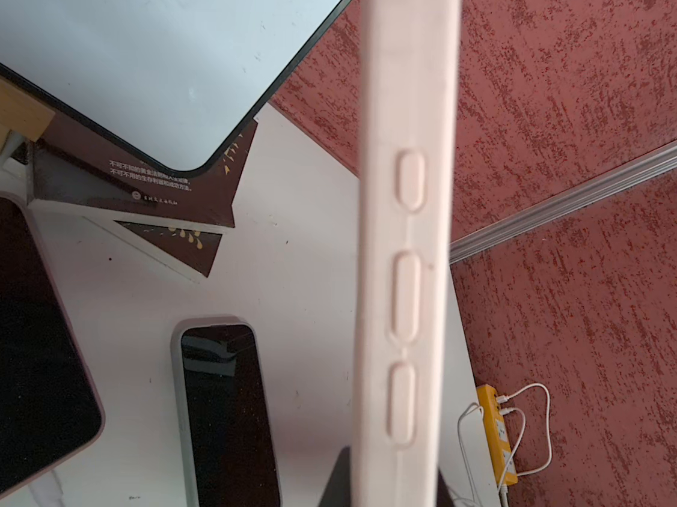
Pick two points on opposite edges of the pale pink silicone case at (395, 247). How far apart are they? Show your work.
True size ≈ 1.1 cm
Edge pixels: (359, 247), (447, 249)
Apparent size = √((447 − 359)² + (249 − 247)²) = 88 px
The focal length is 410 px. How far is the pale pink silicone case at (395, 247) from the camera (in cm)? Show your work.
Distance from the camera = focal length × true size ÷ apparent size = 410 × 1.1 ÷ 88 = 5.1 cm
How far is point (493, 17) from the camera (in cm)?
51.4
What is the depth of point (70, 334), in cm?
24.5
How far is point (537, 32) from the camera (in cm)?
54.0
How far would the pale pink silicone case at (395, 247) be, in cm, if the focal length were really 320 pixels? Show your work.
Distance from the camera = focal length × true size ÷ apparent size = 320 × 1.1 ÷ 88 = 4.0 cm
